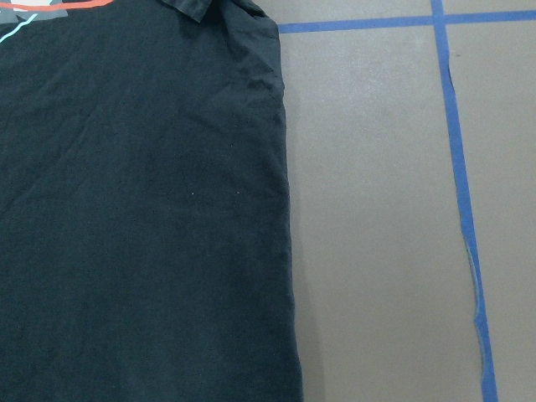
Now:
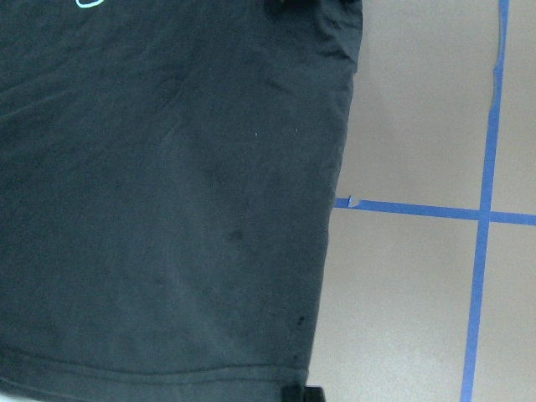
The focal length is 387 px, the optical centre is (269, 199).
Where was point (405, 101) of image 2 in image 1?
[365, 367]
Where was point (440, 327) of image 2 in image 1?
out of view
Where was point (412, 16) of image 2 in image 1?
[357, 245]
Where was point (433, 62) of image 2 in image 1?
[394, 307]
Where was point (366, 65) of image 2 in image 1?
[304, 316]
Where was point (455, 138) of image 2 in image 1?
out of view
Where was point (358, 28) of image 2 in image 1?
[287, 274]
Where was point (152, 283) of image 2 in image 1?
out of view
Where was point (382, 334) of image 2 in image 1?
out of view
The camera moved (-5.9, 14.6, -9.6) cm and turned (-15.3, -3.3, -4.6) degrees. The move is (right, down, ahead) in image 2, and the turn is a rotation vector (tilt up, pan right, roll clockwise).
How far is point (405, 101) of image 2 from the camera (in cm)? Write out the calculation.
In image 1: (365, 367)
Lens distortion: small
With the camera's turn undone = (365, 367) rotated by (15.3, 3.3, 4.6) degrees = (372, 263)
Shift in y = 263 - 101 = 162 px
Pixels from centre = 263 - 199 = 64 px
Depth = (focal length · move down - pixels from centre · move ahead) / shift = (387 · 14.6 - 64 · (-9.6)) / 162 = (5650.2 - (-614.4)) / 162 = 6264.6 / 162 = 38.7 cm
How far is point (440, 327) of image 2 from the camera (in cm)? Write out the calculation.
In image 1: out of view, so can't triangulate
Depth ≈ 37.6 cm
